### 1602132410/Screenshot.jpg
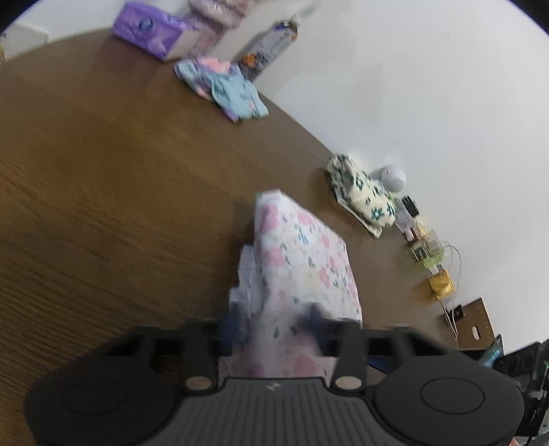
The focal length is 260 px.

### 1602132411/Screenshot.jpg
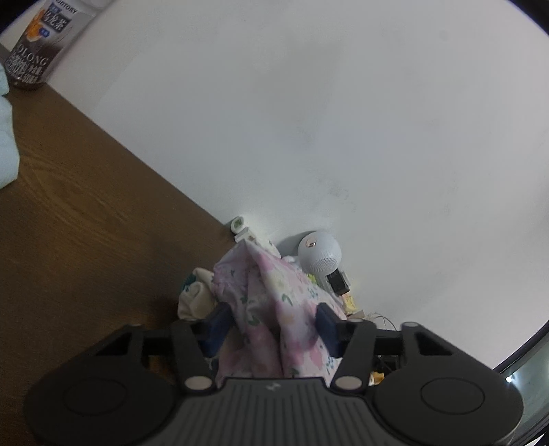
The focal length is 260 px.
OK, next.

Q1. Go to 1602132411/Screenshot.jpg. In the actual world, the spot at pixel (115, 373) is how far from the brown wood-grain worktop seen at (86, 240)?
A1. The spot at pixel (115, 373) and the brown wood-grain worktop seen at (86, 240) sit about 5.1 inches from each other.

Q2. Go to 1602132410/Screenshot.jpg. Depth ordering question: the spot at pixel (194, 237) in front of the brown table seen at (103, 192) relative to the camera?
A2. No.

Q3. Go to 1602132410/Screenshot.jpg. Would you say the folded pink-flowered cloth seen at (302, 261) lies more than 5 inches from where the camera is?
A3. Yes.

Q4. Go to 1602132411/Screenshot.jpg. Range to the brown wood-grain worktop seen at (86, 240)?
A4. Along the camera's viewing axis, the brown wood-grain worktop seen at (86, 240) is 5.7 inches out.

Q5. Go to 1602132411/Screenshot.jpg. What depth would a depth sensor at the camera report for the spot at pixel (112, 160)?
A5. Along the camera's viewing axis, the spot at pixel (112, 160) is 8.1 inches out.

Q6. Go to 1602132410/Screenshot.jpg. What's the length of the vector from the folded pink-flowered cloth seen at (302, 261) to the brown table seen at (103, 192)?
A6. The distance of the folded pink-flowered cloth seen at (302, 261) from the brown table seen at (103, 192) is about 6.1 inches.

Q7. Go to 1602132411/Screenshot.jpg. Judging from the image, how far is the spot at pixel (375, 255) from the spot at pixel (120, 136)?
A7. From the spot at pixel (375, 255) to the spot at pixel (120, 136) it is 21.8 inches.

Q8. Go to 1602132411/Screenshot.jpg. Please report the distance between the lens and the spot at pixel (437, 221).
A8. Seen from the camera, the spot at pixel (437, 221) lies at a depth of 21.2 inches.

